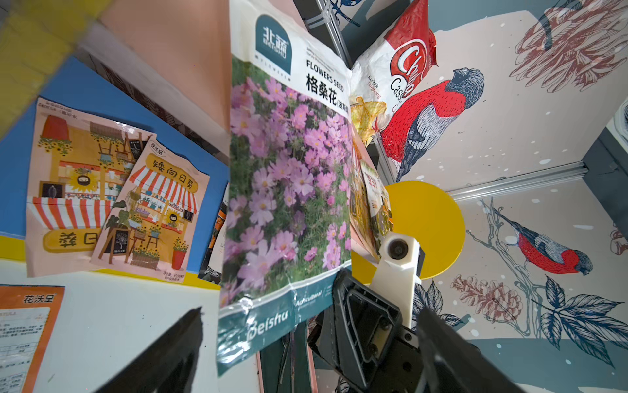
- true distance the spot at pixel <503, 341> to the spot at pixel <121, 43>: 91.9cm.
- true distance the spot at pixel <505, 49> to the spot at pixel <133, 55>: 58.9cm.
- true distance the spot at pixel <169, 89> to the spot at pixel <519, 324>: 91.1cm.
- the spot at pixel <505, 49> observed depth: 41.6cm.
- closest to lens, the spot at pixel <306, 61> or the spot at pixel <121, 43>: The spot at pixel <121, 43>.
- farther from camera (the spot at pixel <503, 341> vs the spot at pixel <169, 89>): The spot at pixel <503, 341>.
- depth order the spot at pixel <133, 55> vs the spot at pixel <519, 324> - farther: The spot at pixel <519, 324>.
